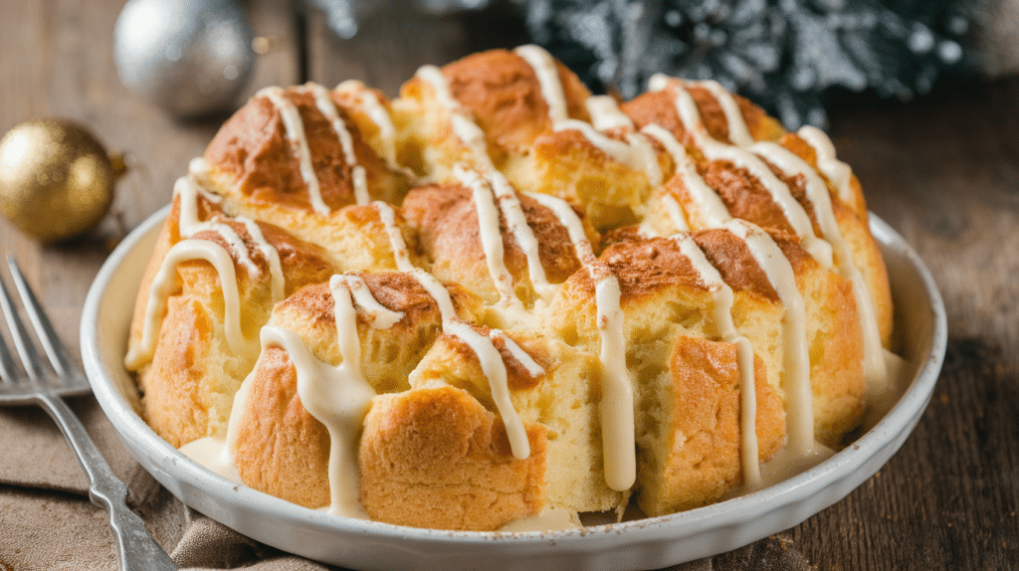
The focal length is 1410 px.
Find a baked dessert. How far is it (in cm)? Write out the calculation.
Pixel: (510, 296)
Opposite edges: (137, 302), (890, 296)
Span in pixels = sqrt((890 - 137)^2 + (302 - 296)^2) = 753 px
Physical span ≈ 20.7 cm
Depth = focal length * physical span / span in pixels = 1410 * 20.7 / 753 = 38.8 cm
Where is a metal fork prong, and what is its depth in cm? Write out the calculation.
Pixel: (43, 326)
Opposite edges: (7, 257), (70, 380)
Span in pixels = sqrt((70 - 7)^2 + (380 - 257)^2) = 138 px
Physical span ≈ 4.4 cm
Depth = focal length * physical span / span in pixels = 1410 * 4.4 / 138 = 45.0 cm
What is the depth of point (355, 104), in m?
0.458
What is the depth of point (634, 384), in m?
0.378
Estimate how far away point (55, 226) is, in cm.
52.0
